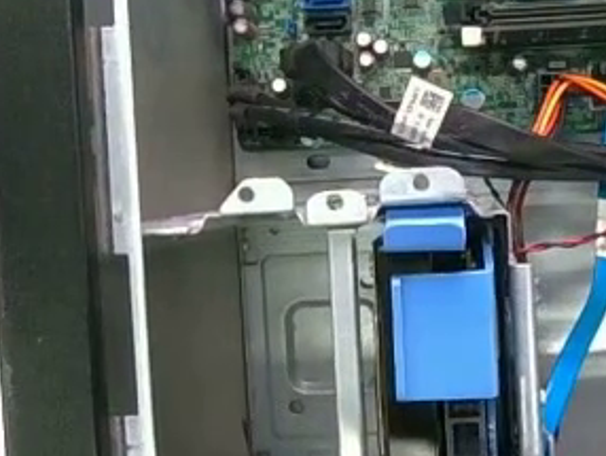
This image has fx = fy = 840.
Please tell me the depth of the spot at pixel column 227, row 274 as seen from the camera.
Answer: 322 millimeters.
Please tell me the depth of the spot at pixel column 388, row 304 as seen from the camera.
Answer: 175 millimeters.
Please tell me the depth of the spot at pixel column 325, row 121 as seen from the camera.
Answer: 260 millimeters.
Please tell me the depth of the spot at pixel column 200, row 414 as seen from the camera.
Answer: 272 millimeters.
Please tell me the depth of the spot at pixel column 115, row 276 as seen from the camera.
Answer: 173 millimeters.
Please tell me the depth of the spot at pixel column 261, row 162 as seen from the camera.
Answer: 329 millimeters.
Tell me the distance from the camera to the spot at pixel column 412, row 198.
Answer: 170 millimeters.
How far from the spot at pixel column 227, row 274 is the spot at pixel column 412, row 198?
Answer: 162 millimeters.
